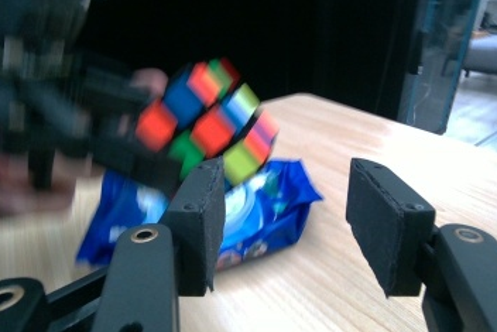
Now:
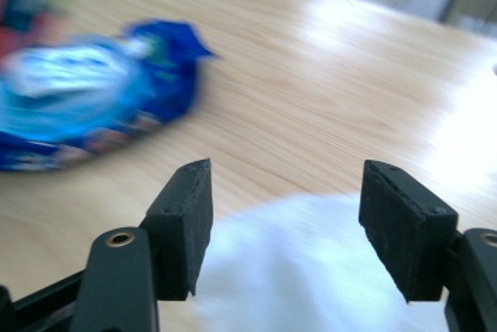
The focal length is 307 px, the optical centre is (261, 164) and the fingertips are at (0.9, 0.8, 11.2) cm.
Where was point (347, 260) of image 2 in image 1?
out of view
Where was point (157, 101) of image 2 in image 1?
[267, 228]
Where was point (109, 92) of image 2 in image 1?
[233, 217]
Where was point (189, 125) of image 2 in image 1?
[295, 255]
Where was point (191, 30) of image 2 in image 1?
[301, 167]
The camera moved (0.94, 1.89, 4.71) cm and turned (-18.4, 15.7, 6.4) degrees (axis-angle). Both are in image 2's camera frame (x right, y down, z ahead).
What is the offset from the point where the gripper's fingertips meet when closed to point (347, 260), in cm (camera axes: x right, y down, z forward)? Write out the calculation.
Match in image 1: out of view, so can't triangulate
Depth by eye ≈ 16.4 cm
Right of the camera = (x - centre x) × depth / focal length = (347 - 261) × 16.4 / 307 = 4.6 cm
Down from the camera = (y - centre y) × depth / focal length = (260 - 164) × 16.4 / 307 = 5.1 cm
From the fingertips = (right, down, depth) - fingertips = (4.6, 5.1, 16.4) - (0.9, 0.8, 11.2) = (3.7, 4.3, 5.2) cm
Between the fingers? no
